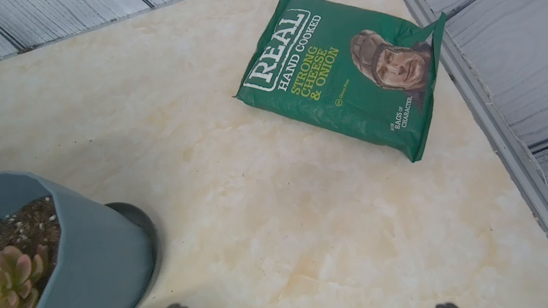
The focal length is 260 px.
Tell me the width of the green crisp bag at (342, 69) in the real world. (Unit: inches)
9 inches
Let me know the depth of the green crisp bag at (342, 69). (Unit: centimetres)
32 centimetres
